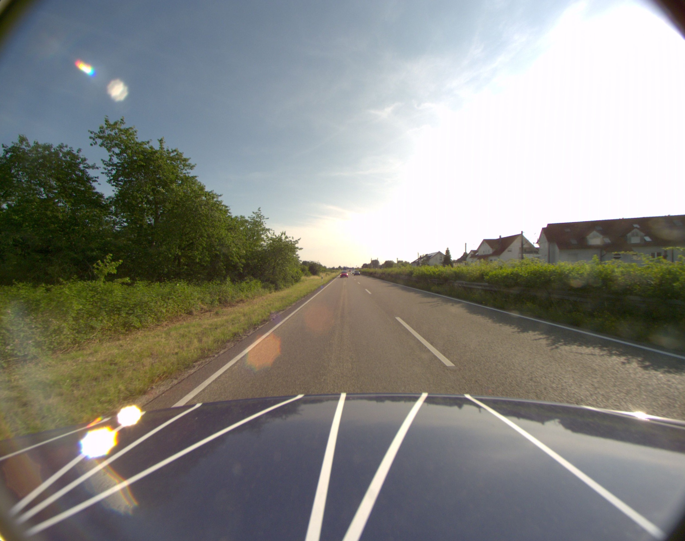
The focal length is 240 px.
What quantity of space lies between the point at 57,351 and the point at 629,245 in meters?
66.8

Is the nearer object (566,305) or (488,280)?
(566,305)

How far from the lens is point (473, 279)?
12032 millimetres

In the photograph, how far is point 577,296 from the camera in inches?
251

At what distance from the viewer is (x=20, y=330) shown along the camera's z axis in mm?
5719

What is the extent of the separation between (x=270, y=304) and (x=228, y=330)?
18.1 feet

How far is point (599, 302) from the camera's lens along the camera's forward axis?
5.93 m

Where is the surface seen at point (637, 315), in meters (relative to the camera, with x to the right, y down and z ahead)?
(6.35, 0.91, 5.20)

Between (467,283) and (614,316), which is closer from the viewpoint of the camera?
(614,316)

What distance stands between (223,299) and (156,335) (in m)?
6.34

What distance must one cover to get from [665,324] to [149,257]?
2196 cm

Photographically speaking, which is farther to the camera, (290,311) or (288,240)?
(288,240)

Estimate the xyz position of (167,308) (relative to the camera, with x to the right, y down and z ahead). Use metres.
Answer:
(-7.09, 1.44, 9.68)

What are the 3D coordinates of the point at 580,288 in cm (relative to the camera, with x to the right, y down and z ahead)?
(625, 40, 635)

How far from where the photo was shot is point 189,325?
29.1 feet

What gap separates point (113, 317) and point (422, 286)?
1679cm

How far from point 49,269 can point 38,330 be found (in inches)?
439

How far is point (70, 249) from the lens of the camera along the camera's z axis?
1391 cm

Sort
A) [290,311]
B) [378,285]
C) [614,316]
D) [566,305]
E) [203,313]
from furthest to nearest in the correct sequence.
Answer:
1. [378,285]
2. [203,313]
3. [290,311]
4. [566,305]
5. [614,316]

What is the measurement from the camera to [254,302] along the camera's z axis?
15.3 m

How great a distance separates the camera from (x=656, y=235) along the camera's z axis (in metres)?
41.2

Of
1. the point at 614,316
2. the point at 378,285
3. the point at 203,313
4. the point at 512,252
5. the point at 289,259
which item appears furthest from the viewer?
the point at 512,252

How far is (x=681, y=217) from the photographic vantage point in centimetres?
4234
